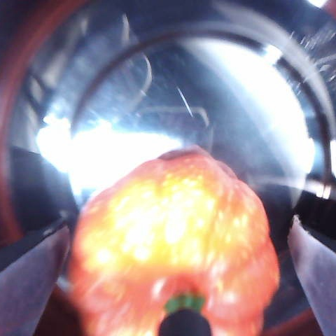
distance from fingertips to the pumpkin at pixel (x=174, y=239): 0.037 metres
